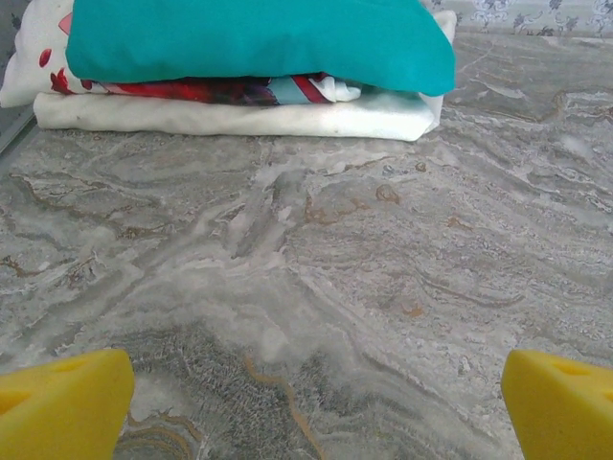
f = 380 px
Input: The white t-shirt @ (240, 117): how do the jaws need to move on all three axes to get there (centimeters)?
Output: Left: 4.8 cm, then up: 3.3 cm, then forward: 17.9 cm.
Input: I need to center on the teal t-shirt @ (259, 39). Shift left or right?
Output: Left.
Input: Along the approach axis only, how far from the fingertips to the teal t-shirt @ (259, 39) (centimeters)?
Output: 16.6 cm.
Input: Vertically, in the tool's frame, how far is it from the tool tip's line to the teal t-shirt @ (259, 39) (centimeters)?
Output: Up: 7.8 cm.
